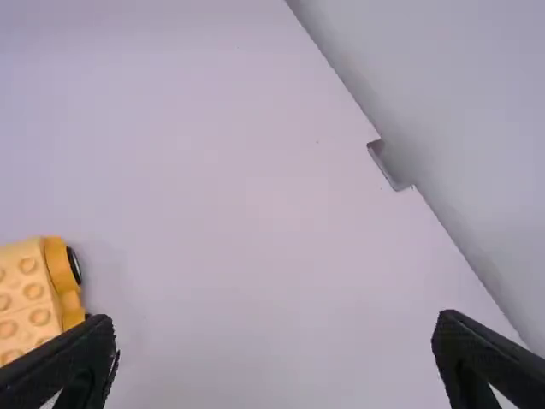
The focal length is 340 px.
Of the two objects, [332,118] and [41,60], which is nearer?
[41,60]

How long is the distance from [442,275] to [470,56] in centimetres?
21.3

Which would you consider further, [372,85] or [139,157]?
[372,85]

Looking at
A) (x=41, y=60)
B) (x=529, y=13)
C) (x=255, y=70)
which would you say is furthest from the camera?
(x=255, y=70)

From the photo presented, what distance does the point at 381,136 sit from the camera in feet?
1.39

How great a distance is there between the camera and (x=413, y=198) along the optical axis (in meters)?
0.37

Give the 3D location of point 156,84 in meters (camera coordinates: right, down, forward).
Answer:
(-0.115, -0.119, 0.331)

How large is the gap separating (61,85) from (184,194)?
14.9cm

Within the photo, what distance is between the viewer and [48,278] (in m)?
0.20

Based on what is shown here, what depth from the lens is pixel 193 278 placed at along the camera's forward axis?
0.857 ft

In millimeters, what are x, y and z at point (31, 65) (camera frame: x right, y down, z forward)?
(-215, -124, 298)

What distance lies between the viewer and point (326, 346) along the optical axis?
0.27 metres

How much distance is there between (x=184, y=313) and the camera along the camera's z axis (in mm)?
248

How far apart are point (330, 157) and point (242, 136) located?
9.7cm

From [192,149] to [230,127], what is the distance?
4.9cm

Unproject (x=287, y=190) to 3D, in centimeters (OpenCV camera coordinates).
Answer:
(1.4, -1.4, 32.4)

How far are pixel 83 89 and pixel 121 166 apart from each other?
3.44 inches

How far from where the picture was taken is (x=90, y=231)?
253 millimetres

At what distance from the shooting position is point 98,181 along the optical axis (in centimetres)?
27.2

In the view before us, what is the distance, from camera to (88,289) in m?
0.24

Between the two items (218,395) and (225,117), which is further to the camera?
(225,117)

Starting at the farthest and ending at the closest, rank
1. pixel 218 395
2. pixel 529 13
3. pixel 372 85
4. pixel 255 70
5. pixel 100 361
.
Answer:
pixel 372 85
pixel 255 70
pixel 529 13
pixel 218 395
pixel 100 361

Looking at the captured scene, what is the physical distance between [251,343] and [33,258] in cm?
15.6
